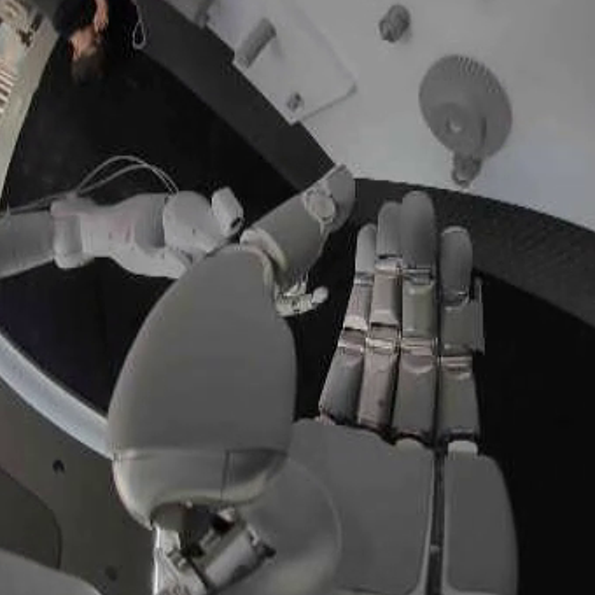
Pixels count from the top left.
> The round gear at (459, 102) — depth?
9.7 cm
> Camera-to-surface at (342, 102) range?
20.5 cm
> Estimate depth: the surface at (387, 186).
30.4 cm
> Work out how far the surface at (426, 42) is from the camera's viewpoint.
9.3 cm
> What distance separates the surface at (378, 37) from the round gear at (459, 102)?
6.4 cm
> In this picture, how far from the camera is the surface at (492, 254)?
20.7 cm
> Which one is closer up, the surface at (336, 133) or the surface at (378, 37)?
the surface at (378, 37)
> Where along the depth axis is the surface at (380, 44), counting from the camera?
11.6 cm
